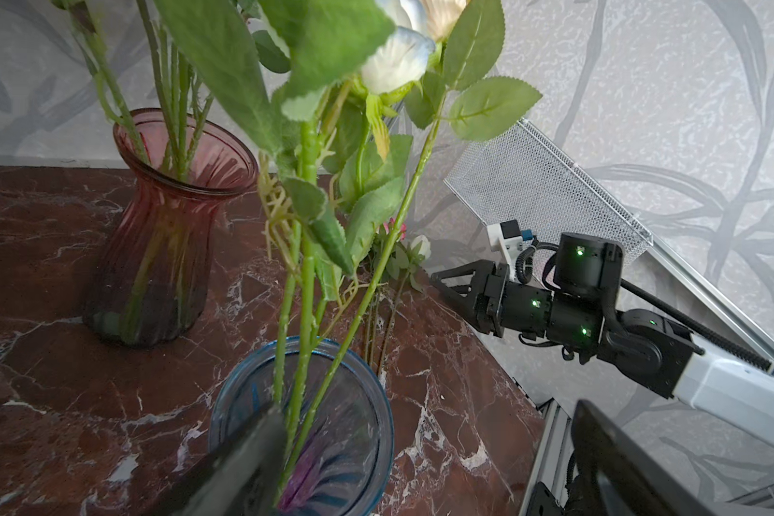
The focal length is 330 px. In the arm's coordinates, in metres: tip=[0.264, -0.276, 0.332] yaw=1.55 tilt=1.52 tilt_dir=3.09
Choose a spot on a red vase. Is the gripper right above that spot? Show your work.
Red vase: at (147, 292)
Going straight down, the gripper lands: below the image
Offset right in the image ≈ -0.158 m
Offset up in the image ≈ 0.184 m
Image right, in the arm's axes = (cos(yaw), sin(yaw)) = (cos(1.55), sin(1.55)) = (0.021, 1.000)
Image up, in the arm's axes = (-sin(yaw), cos(yaw)) = (-1.000, 0.021)
Move = offset right · image right + offset up · image up = -0.158 · (0.021, 1.000) + 0.184 · (-1.000, 0.021) = (-0.187, -0.154) m
Target = tip + move = (0.264, -0.276) + (-0.187, -0.154) = (0.077, -0.430) m
Distance to move = √((-0.187)² + (-0.154)²) = 0.242 m
Lined up (within 0.02 m)? 0.242 ≥ 0.02, so no
